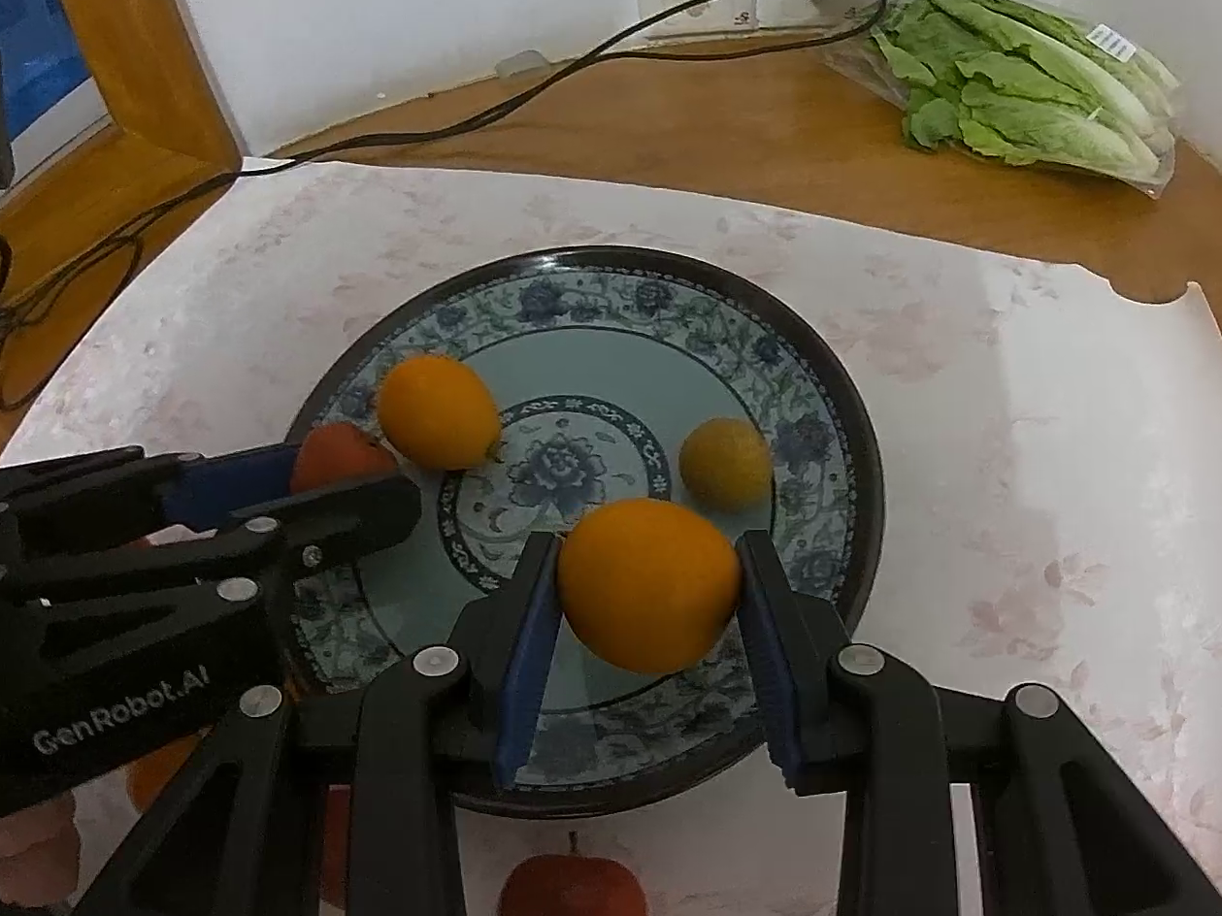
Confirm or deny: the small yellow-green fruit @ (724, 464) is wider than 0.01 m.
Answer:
yes
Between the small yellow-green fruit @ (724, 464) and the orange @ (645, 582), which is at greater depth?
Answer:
The small yellow-green fruit is more distant.
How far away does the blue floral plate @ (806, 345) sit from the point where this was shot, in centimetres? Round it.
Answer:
17 cm or so.
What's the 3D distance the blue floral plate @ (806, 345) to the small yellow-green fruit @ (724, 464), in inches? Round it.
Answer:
Straight line: 2 in.
